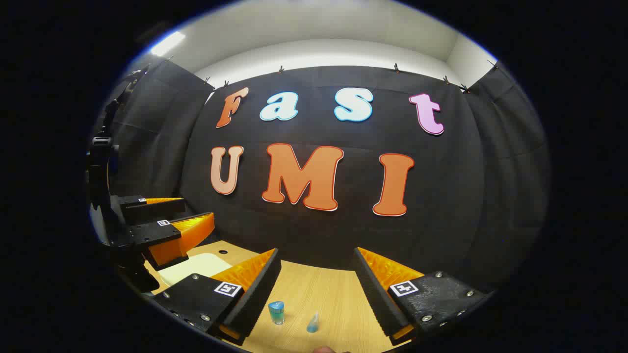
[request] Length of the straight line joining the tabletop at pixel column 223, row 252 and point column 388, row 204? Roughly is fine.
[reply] About 91 cm
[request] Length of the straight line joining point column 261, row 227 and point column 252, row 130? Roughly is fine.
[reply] About 59 cm
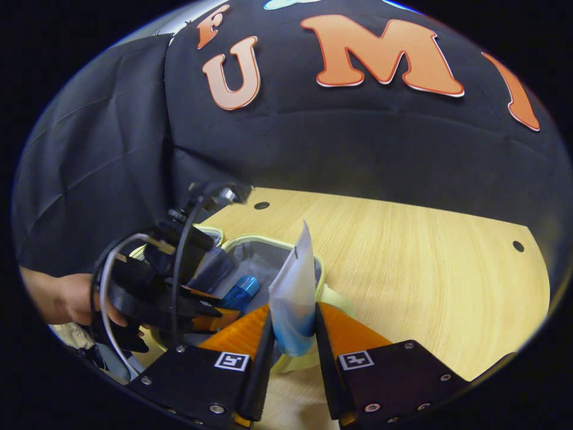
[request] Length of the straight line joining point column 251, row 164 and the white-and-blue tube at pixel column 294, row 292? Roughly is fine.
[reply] About 65 cm
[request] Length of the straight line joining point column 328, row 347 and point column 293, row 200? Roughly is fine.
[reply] About 59 cm
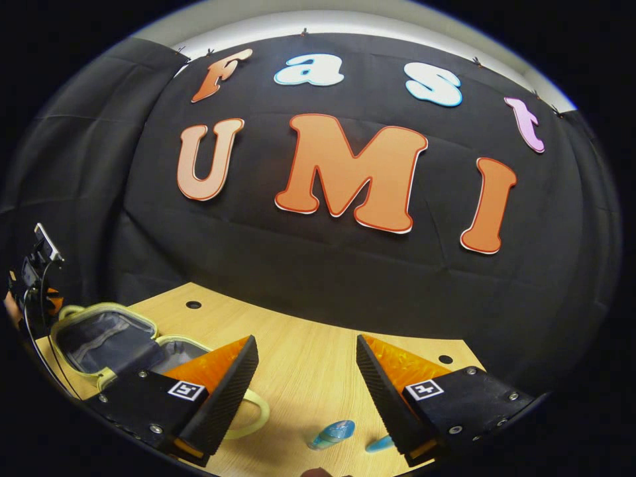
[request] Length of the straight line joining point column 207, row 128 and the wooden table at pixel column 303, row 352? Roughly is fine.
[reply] About 86 cm
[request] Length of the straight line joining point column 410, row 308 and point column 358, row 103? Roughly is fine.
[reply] About 68 cm
